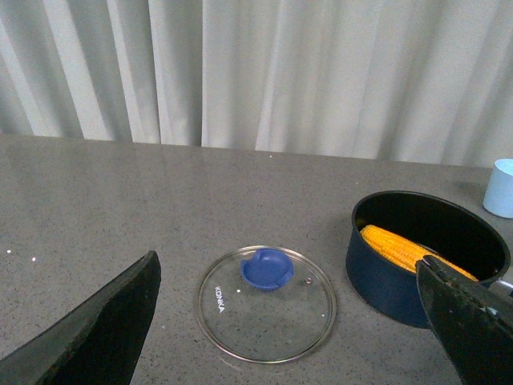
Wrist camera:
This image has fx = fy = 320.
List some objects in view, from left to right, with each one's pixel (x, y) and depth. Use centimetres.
1. glass pot lid: [258, 304]; 38.1 cm
2. yellow corn cob: [398, 250]; 37.7 cm
3. dark blue pot: [458, 234]; 41.8 cm
4. light blue cup: [498, 200]; 54.0 cm

